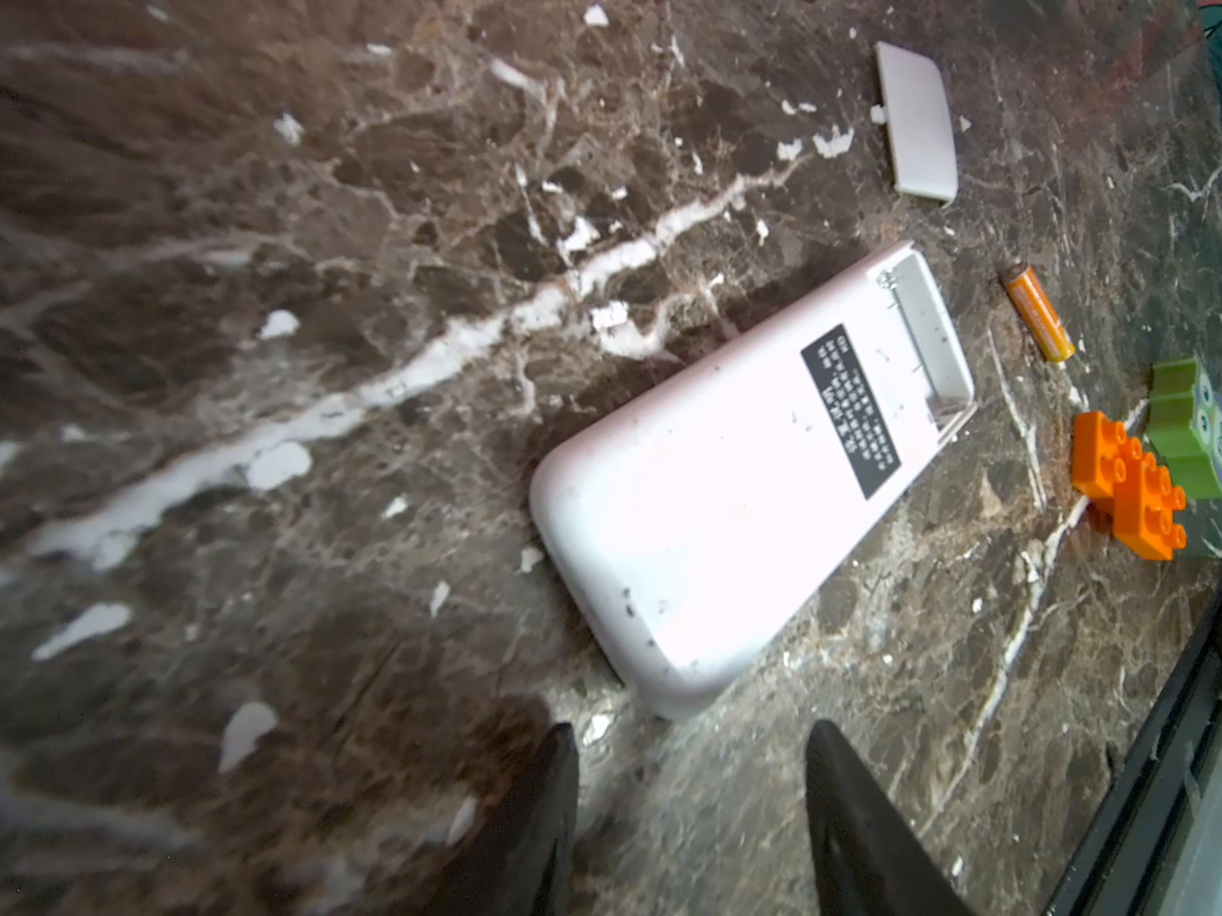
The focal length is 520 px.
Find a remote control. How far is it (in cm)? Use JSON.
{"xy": [755, 484], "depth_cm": 10.6}
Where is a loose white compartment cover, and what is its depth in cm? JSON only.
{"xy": [919, 122], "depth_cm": 18.0}
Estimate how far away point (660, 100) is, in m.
0.128
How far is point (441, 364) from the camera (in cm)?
9.5
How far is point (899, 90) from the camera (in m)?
0.178
